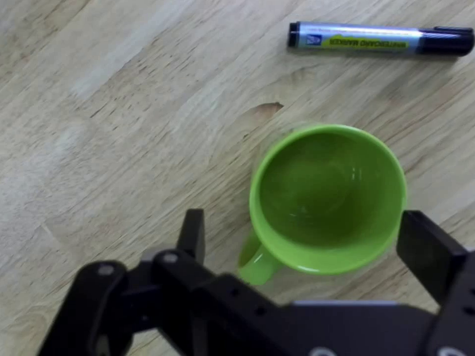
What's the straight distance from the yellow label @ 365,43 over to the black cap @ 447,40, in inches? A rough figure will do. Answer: 2
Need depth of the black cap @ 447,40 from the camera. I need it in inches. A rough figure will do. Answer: 10
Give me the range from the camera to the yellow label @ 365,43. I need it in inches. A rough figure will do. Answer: 10
